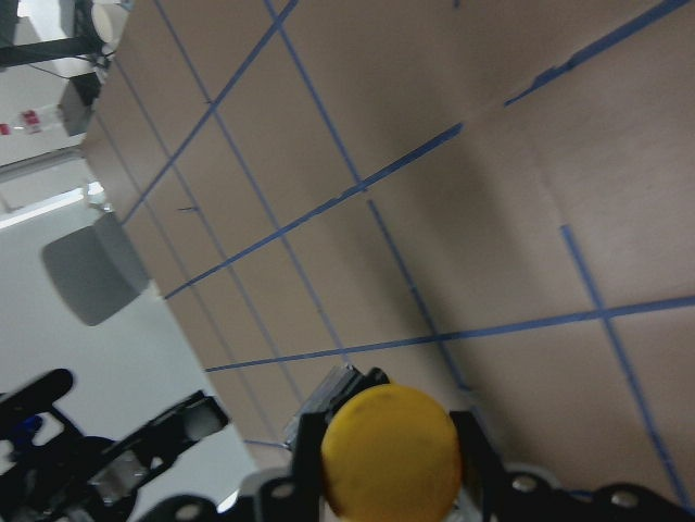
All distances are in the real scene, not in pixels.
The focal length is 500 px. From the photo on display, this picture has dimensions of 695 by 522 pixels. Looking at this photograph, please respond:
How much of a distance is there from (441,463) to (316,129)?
24.26 inches

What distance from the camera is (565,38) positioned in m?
0.437

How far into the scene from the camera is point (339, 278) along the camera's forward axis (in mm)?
821

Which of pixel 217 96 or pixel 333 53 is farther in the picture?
pixel 217 96

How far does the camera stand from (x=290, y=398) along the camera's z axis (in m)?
1.143

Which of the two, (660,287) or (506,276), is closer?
(660,287)

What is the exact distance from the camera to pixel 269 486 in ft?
0.368

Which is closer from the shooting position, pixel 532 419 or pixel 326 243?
pixel 532 419

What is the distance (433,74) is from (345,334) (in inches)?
19.01

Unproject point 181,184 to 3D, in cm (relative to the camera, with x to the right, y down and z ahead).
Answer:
(-34.4, -16.2, 103.9)

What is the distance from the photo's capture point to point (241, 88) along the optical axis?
76.6 cm

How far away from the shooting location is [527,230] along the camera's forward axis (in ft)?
1.796

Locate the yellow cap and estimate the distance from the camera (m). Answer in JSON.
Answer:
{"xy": [391, 450], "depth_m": 0.133}

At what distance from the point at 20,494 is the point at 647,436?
1.953 ft

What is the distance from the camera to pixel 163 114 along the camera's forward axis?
38.03 inches

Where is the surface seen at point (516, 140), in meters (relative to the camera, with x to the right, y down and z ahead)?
(0.169, -0.123, 0.510)

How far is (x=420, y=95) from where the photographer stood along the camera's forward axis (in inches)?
22.10

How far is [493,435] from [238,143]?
608 mm
